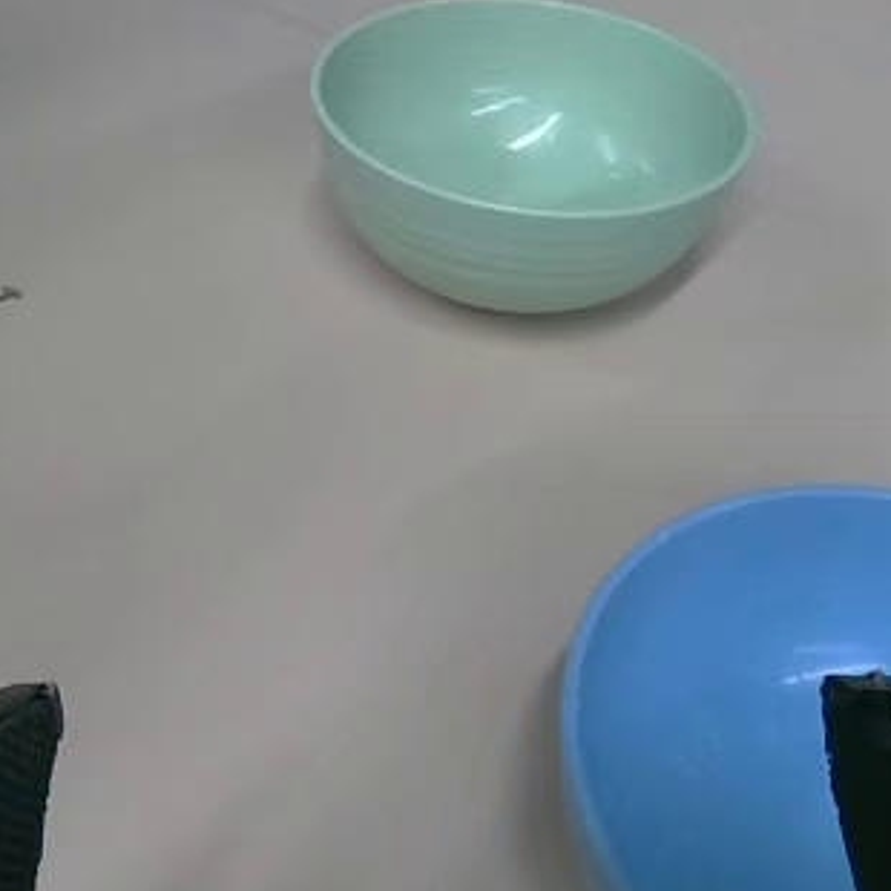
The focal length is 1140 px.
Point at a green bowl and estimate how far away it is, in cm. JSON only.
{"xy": [533, 156], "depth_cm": 38.8}
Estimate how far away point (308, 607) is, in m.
0.27
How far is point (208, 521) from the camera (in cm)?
29.0
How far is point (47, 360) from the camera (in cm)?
32.6
